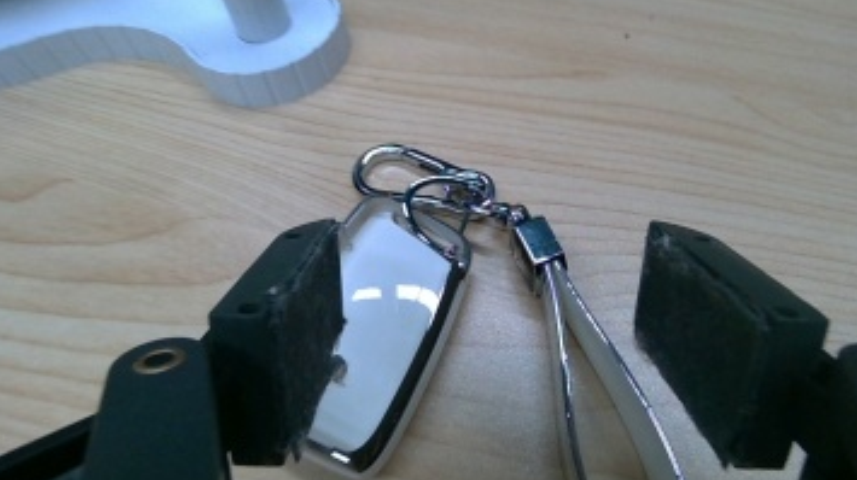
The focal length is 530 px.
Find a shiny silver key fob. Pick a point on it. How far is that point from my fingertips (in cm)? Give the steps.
Where the fingertips would meet: pixel (489, 271), depth ≈ 11.2 cm
Shiny silver key fob: pixel (404, 271), depth ≈ 13.3 cm
Forward = object depth − fingertip depth = 13.3 − 11.2 = 2.1 cm
Right of the fingertips ≈ -2.0 cm
Down from the fingertips ≈ 0.1 cm
Straight-line distance = √(forward² + right² + down²) = √(2.1² + (-2.0)² + 0.1²) = 2.9 cm
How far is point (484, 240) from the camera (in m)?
0.155
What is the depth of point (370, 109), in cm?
18.4
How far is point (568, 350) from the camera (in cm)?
13.5
